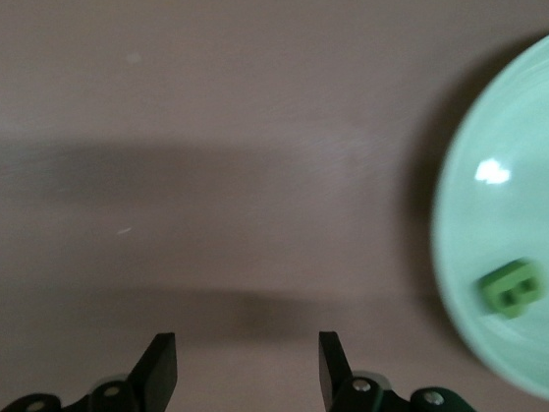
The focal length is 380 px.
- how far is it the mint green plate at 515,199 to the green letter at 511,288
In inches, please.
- Close to 1.9 inches.
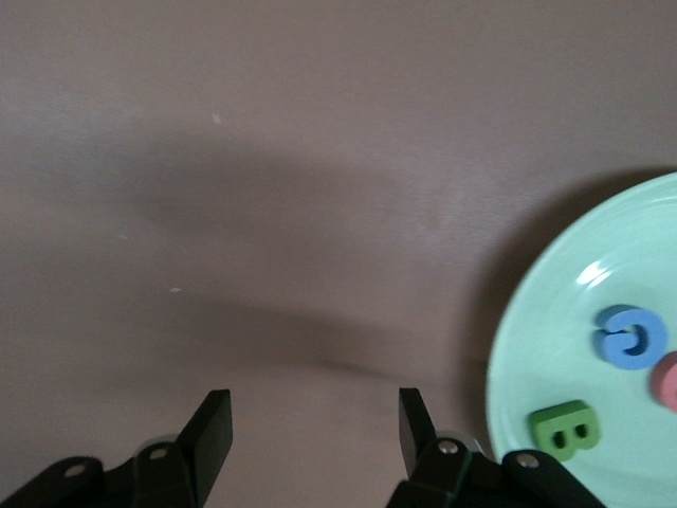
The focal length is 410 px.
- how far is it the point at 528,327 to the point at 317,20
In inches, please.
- Close to 6.8 inches.
